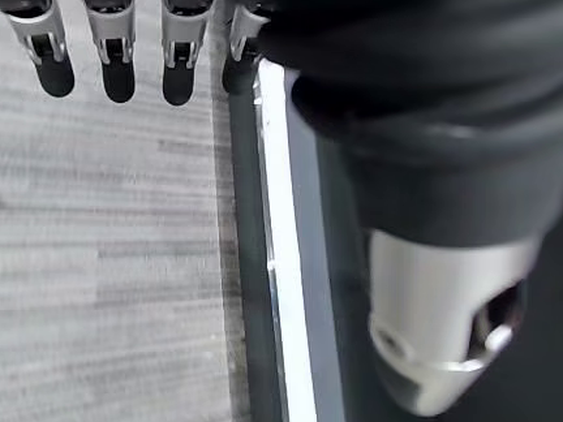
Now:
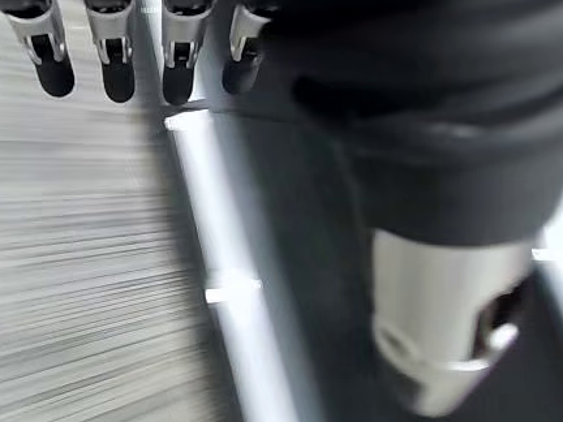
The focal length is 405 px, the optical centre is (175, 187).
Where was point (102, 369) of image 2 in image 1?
[146, 213]
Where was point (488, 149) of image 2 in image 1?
on the gripper
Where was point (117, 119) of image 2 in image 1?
hidden
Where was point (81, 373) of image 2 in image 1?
[128, 210]
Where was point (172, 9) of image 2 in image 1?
on the gripper
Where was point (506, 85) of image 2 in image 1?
on the gripper
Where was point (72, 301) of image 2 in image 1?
[128, 150]
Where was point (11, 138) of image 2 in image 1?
hidden
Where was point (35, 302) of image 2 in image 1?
[97, 142]
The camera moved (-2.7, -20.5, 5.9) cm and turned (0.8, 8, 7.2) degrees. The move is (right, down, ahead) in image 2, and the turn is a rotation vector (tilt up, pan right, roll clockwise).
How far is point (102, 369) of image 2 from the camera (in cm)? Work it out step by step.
Same point in image 1: (146, 213)
Lens distortion: small
With the camera's turn undone = (146, 213) rotated by (-0.8, -8, -7.2) degrees = (92, 226)
Shift in y = 226 - 369 = -143 px
Pixels from centre = 226 - 187 = 39 px
Depth = (focal length × move down - pixels from centre × move ahead) / shift = (405 × (-20.5) - 39 × 5.9) / (-143) = (-8302.5 - 230.1) / (-143) = -8532.6 / (-143) = 59.7 cm
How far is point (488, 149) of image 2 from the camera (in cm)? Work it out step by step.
Same point in image 1: it moves with the camera, so can't triangulate
Depth by eye ≈ 5.2 cm
